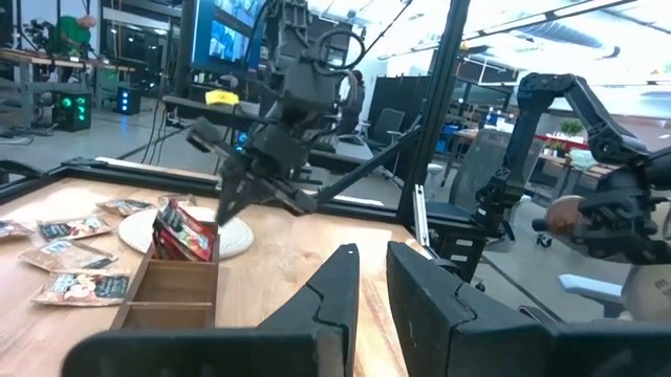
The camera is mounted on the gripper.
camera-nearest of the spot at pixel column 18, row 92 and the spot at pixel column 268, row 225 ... The spot at pixel column 268, row 225
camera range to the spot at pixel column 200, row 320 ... 0.31 meters
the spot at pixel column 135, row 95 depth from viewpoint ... 4.72 meters
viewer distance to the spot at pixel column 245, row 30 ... 1.47 meters
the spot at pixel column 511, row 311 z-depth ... 0.06 meters
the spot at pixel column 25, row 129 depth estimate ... 3.64 meters
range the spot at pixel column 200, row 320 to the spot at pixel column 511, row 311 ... 0.31 meters
